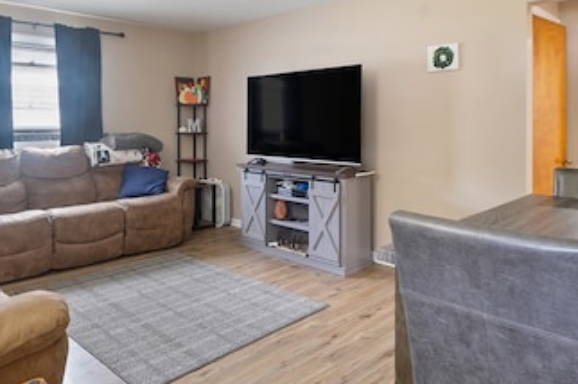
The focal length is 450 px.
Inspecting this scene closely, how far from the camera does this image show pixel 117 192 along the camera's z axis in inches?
189

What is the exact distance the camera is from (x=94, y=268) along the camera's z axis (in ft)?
13.4

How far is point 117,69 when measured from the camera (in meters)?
5.04

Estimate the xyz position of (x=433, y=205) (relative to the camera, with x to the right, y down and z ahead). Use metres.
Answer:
(1.15, 0.08, 3.66)

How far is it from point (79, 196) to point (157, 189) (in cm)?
73

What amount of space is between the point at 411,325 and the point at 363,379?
1.36m

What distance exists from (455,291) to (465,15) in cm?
285

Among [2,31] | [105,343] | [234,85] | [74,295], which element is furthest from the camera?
[234,85]

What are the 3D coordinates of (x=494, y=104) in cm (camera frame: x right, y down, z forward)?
(148, -64, 318)

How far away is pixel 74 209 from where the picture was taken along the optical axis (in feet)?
13.4

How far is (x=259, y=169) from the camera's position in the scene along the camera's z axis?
4.45 metres

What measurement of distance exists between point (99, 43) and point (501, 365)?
4.93m

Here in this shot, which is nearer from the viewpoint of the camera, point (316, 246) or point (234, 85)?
point (316, 246)

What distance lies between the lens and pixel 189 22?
5016mm

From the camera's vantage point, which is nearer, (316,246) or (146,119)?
(316,246)

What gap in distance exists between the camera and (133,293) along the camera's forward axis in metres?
3.49

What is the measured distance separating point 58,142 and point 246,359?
133 inches

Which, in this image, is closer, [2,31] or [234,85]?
[2,31]

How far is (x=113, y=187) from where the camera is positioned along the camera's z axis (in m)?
4.82

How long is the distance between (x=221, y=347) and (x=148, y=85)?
3628 mm

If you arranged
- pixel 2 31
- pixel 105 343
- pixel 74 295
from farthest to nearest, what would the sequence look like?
pixel 2 31 → pixel 74 295 → pixel 105 343

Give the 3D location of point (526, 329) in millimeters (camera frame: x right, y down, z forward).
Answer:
(484, 269, 971)

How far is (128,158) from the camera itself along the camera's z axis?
191 inches
